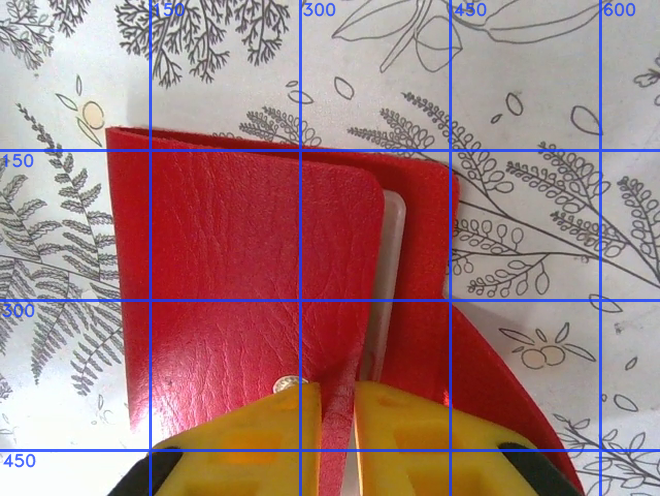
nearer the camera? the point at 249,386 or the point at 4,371 The point at 249,386 is the nearer one.
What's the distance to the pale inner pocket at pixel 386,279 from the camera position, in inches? The depth is 3.3 in.
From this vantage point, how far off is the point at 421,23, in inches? Its depth is about 3.1 in.
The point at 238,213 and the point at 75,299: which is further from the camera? The point at 75,299 is deeper.
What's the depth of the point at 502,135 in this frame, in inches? It's 3.1 in away.
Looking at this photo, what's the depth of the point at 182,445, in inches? Estimated at 2.5 in.
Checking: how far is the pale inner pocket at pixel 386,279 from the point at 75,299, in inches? 4.3 in
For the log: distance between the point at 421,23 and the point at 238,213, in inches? roughly 2.1 in
